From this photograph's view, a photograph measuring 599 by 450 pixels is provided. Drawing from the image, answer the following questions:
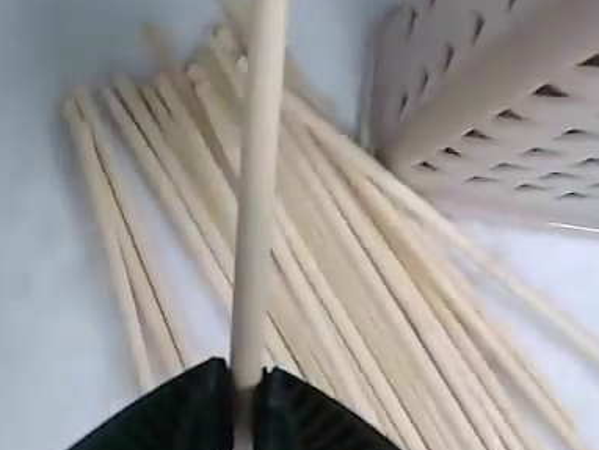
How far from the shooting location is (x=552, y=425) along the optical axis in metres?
0.248

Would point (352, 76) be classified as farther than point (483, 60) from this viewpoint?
Yes

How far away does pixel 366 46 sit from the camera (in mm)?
253

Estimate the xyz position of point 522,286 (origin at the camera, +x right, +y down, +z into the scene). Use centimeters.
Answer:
(7.9, 2.2, 25.1)

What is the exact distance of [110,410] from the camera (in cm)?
21.7

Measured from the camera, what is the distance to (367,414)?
229 millimetres

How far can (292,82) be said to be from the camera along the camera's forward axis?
0.797ft

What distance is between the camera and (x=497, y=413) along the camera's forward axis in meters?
0.243

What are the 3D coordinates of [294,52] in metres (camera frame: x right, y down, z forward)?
(-0.002, -0.059, 0.246)

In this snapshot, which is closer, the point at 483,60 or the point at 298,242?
the point at 483,60

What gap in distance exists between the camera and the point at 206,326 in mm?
227

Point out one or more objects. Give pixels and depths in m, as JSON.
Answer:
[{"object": "basket", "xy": [574, 85], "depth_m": 0.155}]

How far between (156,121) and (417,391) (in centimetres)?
12.5

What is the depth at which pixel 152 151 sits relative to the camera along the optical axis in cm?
23.2

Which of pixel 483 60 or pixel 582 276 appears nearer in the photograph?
pixel 483 60

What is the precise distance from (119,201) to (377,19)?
11.0 centimetres

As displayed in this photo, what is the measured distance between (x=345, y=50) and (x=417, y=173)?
0.180 feet

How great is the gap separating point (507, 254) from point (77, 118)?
15.4cm
